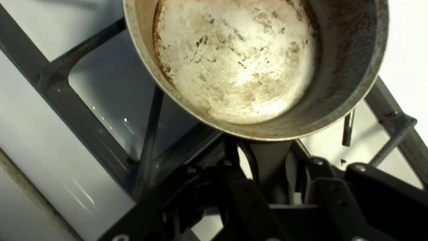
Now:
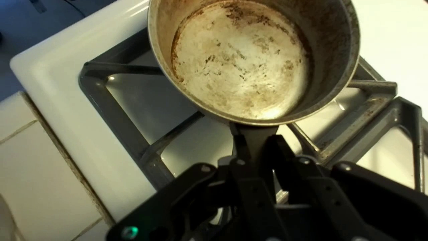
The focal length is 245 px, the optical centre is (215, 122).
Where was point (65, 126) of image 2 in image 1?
out of view
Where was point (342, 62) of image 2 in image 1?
moved
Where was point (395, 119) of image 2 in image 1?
hidden
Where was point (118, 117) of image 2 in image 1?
[5, 30]
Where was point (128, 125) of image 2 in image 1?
[22, 42]
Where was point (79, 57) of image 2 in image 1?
out of view
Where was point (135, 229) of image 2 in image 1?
on the gripper
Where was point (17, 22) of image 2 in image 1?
out of view
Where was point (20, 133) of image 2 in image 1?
out of view
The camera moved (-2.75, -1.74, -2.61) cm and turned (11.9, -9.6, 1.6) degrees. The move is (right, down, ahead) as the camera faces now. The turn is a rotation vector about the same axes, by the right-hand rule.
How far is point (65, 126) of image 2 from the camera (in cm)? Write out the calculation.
Same point in image 1: out of view, so can't triangulate
Depth by eye ≈ 23.3 cm
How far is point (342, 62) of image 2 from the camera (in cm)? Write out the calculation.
Same point in image 1: it moved, so can't triangulate
Depth by eye ≈ 17.9 cm
